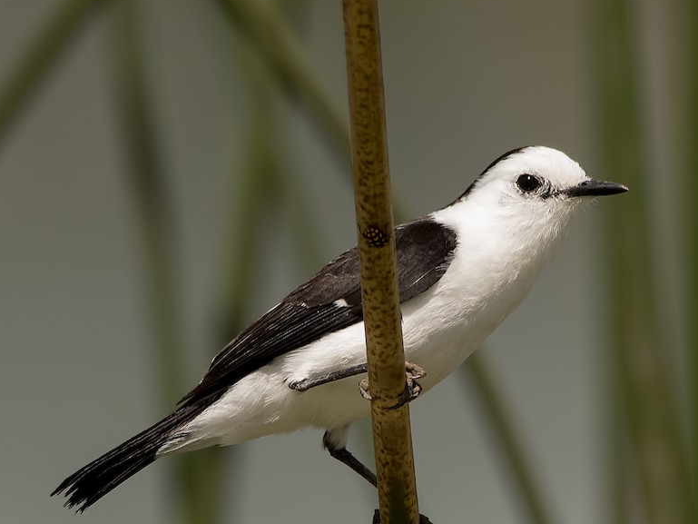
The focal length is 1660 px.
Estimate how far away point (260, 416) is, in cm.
34.3
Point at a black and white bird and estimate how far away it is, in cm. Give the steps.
Pixel: (328, 321)
Edge pixels: (70, 503), (602, 181)
Apparent span = sqrt((602 - 70)**2 + (503 - 181)**2) = 622 px
True span ~ 12.8 cm
Depth = focal length * true span / apparent span = 1660 * 12.8 / 622 = 34.2 cm
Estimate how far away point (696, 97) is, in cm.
26.6
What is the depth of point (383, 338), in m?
0.274
